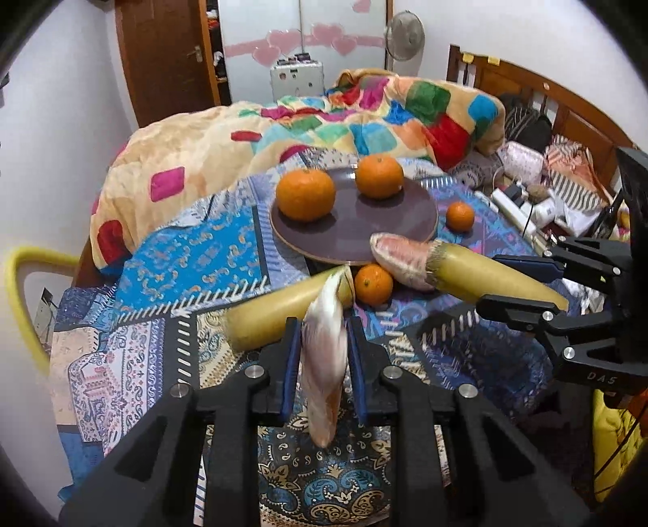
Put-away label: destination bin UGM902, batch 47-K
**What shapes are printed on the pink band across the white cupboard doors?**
Hearts

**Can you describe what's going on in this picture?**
A black gripper reaches toward a bed spread with colourful patchwork fabric, where orange fruits, a purple-brown plate and tan cylindrical objects are laid out.

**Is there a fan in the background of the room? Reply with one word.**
Yes

**What depth would a depth sensor at the camera report for the cloth at column 195, row 260? In millimetres, please. A rough figure will do.**
~262 mm

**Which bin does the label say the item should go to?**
It should go to bin UGM902.

